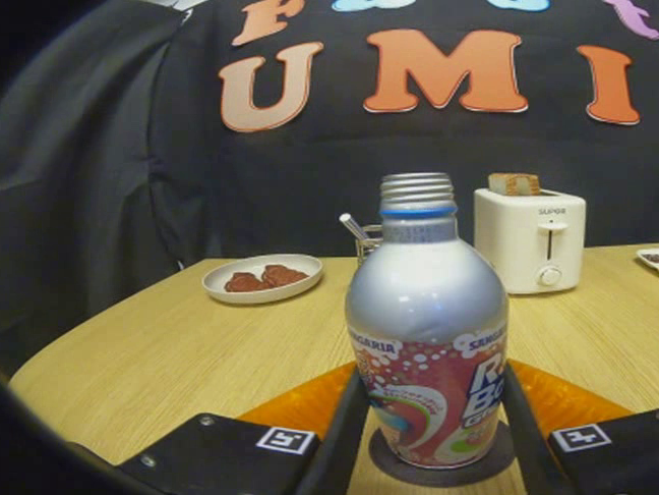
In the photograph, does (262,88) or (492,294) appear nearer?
(492,294)

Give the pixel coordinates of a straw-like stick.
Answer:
(360,234)

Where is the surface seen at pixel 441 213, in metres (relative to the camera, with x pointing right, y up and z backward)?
(0.036, 0.013, -0.104)

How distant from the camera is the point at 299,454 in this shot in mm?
72

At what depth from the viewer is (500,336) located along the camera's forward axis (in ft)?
0.33

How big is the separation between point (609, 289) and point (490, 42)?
1.913 feet

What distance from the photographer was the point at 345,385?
0.407 feet

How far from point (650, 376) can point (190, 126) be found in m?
1.09

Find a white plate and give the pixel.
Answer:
(262, 278)

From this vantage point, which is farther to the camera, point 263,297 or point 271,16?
point 271,16

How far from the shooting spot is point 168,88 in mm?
773

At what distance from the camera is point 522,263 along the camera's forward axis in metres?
0.35

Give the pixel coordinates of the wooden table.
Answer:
(172, 348)

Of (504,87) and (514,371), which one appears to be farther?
(504,87)

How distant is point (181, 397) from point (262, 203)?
60.8cm

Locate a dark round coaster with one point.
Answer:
(387,465)

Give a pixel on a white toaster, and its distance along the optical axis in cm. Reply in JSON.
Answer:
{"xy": [530, 238], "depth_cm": 34.3}

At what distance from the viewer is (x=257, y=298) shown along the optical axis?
0.46 meters

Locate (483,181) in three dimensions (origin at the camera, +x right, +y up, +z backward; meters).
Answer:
(0.305, 0.156, -0.609)

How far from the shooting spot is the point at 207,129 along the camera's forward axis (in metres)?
0.81

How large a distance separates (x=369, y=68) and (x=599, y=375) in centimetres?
71.7

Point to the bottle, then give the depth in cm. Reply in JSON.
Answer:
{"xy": [427, 328], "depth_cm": 9.6}

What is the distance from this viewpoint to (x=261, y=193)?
0.80 m
